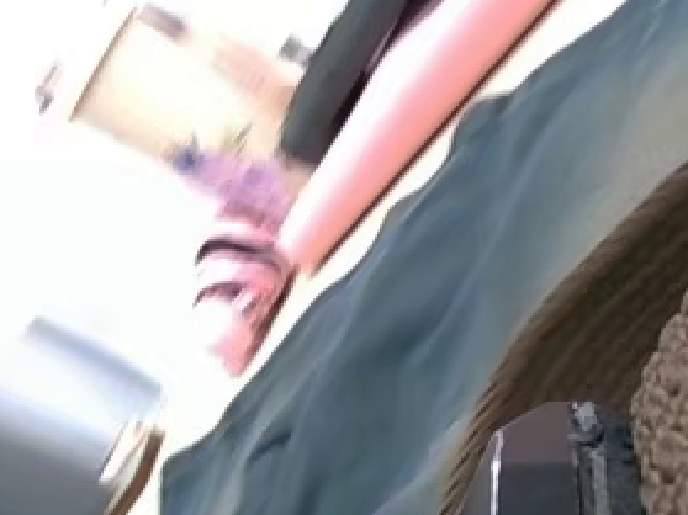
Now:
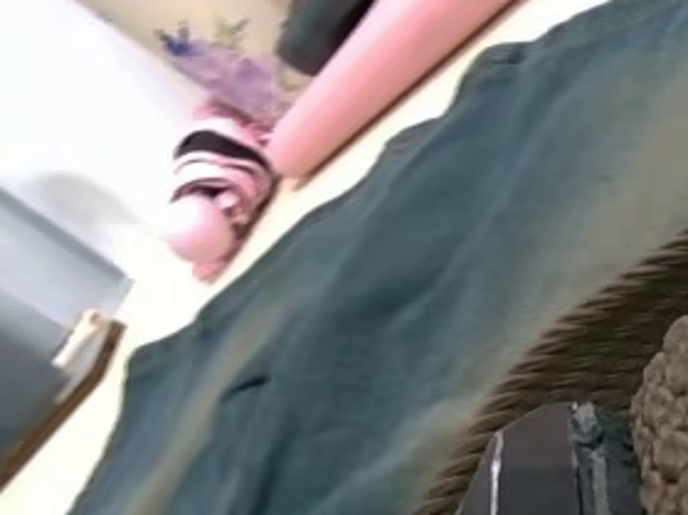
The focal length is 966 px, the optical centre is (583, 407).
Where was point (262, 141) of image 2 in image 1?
[275, 235]
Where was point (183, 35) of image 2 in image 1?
[193, 147]
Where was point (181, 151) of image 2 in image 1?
[201, 256]
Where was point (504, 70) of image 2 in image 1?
[492, 118]
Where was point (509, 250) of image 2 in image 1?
[511, 271]
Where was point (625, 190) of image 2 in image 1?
[614, 191]
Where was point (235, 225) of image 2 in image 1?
[257, 319]
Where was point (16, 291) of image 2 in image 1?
[57, 416]
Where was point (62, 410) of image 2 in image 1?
out of view
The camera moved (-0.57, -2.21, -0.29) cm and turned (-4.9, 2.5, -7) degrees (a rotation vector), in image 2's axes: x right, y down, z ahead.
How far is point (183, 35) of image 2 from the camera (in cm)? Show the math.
Same point in image 1: (193, 147)
Lens distortion: small
Corrected for the turn = (193, 147) rotated by (4.9, -2.5, 7) degrees = (172, -1)
Disparity in y = -1 - 35 = -36 px
Pixels from centre = -1 - 407 = -408 px
Depth = (focal length · move down - pixels from centre · move ahead) / disparity = (966 · (-2.21) - (-408) · (-0.29)) / (-36) = (-2134.86 - 118.32) / (-36) = -2253.18 / (-36) = 62.6 cm
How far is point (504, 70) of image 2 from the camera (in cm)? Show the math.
Same point in image 1: (492, 118)
Lens distortion: small
Corrected for the turn = (492, 118) rotated by (4.9, -2.5, 7) degrees = (488, 12)
Disparity in y = 12 - 70 = -58 px
Pixels from centre = 12 - 407 = -395 px
Depth = (focal length · move down - pixels from centre · move ahead) / disparity = (966 · (-2.21) - (-395) · (-0.29)) / (-58) = (-2134.86 - 114.55) / (-58) = -2249.41 / (-58) = 38.8 cm
